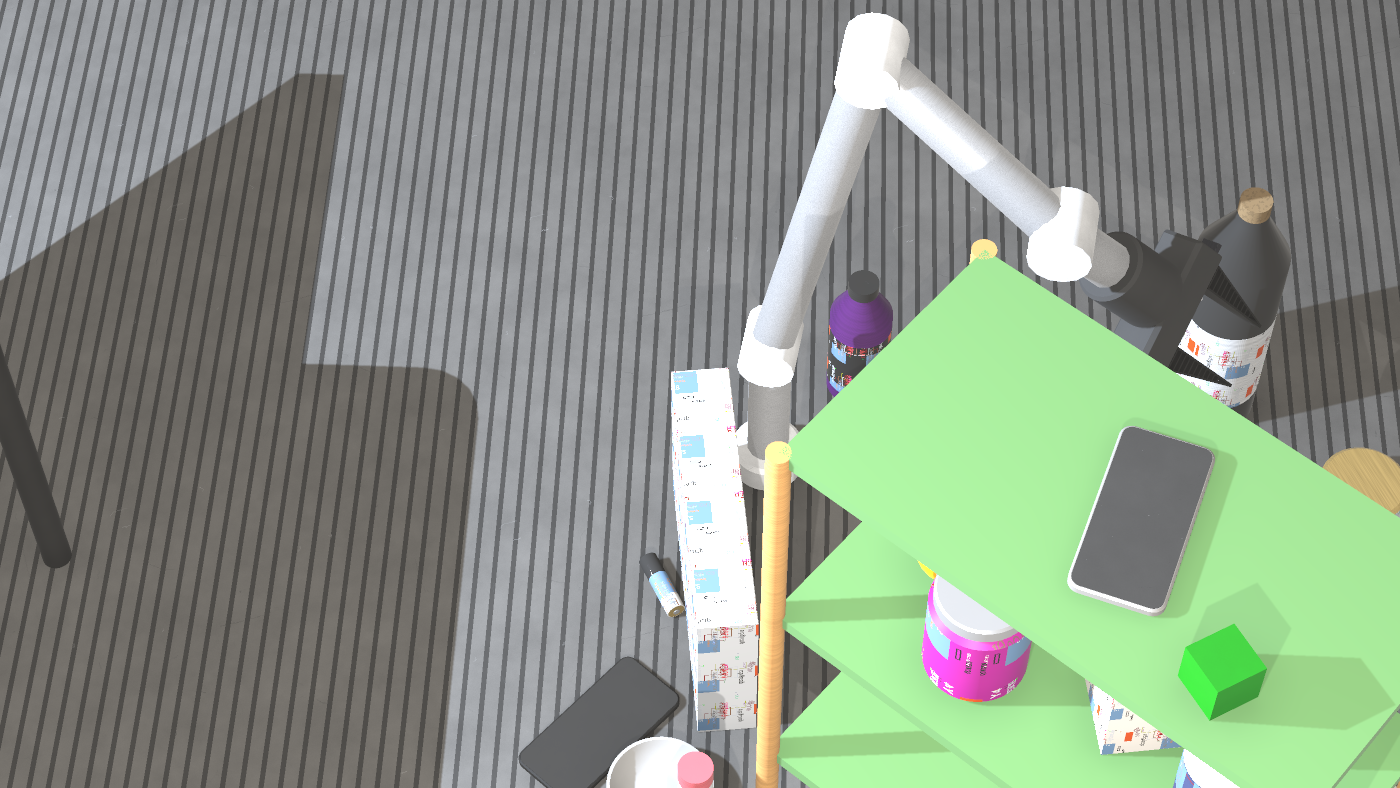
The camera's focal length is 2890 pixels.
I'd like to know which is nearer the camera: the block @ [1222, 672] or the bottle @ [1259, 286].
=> The block.
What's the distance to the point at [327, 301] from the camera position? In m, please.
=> Approx. 2.95 metres.
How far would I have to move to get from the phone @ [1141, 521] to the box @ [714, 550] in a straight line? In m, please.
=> Approx. 0.64 metres.
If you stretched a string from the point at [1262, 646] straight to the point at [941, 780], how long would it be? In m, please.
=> Approx. 0.49 metres.
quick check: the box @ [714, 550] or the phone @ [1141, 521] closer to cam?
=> The phone.
